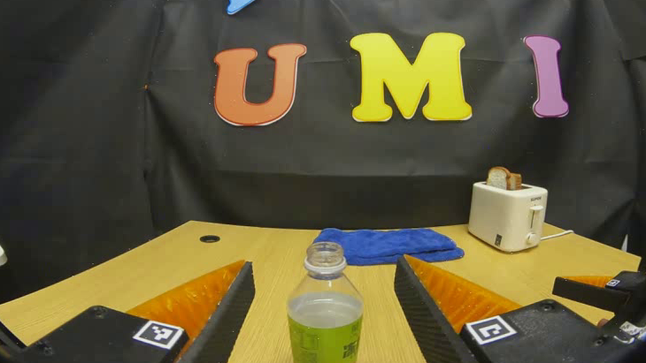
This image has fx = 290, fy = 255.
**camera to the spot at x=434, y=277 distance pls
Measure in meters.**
0.133 m

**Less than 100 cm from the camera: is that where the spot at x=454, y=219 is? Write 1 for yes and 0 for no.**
1

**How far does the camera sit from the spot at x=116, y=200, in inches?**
28.4 in

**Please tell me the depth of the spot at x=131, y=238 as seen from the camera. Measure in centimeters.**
76.3 cm

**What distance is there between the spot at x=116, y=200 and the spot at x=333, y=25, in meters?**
0.921 m

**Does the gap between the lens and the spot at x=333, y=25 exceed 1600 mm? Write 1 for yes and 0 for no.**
0

